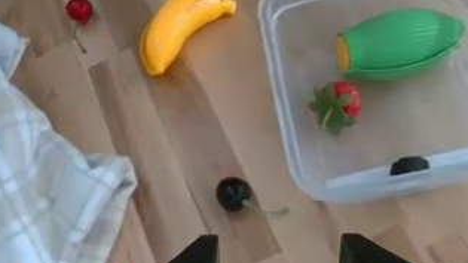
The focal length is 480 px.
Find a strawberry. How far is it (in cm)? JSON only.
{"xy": [338, 103], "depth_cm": 34.0}
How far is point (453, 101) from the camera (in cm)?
35.8
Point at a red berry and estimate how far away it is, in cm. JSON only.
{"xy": [79, 9], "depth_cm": 44.3}
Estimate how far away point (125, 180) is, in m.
0.366
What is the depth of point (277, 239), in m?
0.344
